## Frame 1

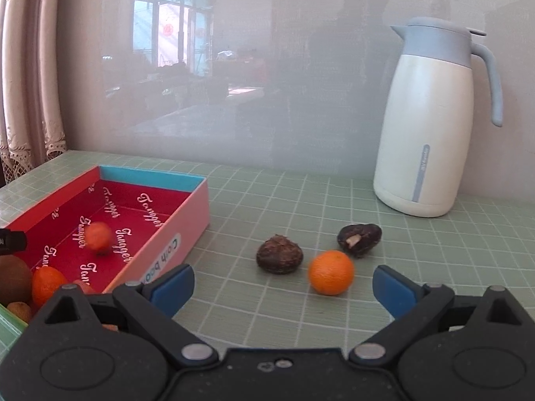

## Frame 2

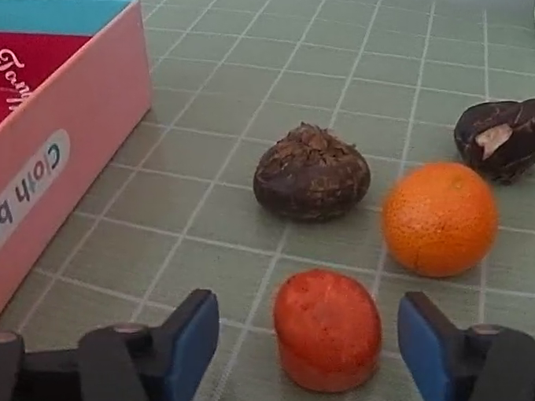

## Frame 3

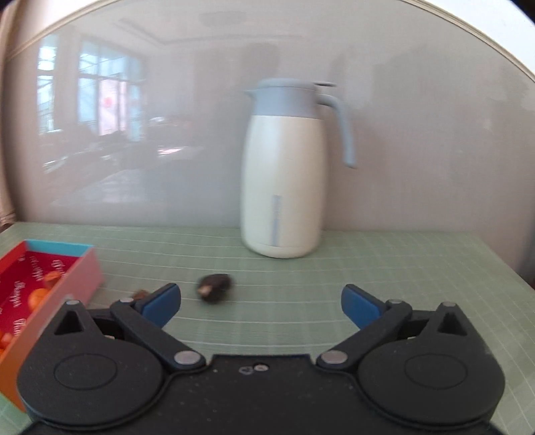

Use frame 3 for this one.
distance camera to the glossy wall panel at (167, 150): 42.6 cm
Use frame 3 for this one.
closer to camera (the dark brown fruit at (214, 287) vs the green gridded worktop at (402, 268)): the dark brown fruit
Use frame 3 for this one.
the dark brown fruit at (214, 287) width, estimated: 3.8 cm
